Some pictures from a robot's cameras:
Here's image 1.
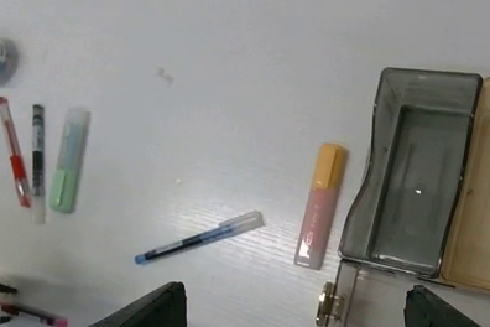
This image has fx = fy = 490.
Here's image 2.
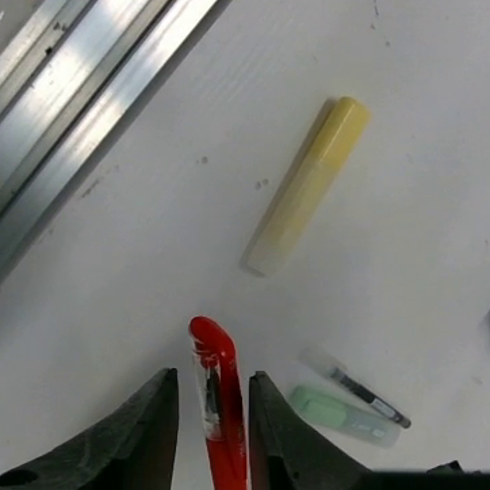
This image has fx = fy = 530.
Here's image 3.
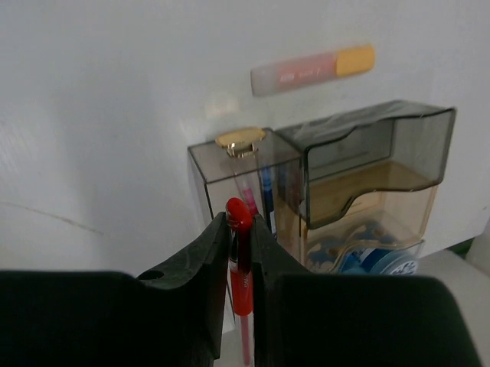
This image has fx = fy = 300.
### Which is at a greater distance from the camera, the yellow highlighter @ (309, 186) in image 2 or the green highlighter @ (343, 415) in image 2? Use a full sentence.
Of the yellow highlighter @ (309, 186) in image 2 and the green highlighter @ (343, 415) in image 2, the more distant from the viewpoint is the green highlighter.

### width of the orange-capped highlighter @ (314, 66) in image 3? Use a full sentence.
The real-world width of the orange-capped highlighter @ (314, 66) in image 3 is close to 25mm.

